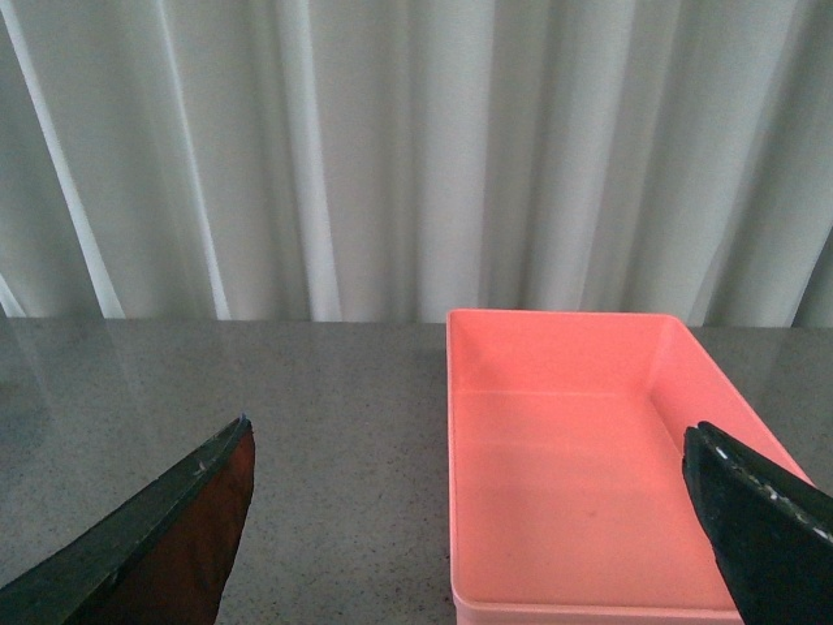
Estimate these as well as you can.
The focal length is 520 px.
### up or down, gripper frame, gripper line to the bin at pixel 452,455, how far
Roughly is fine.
You need 198 mm down.

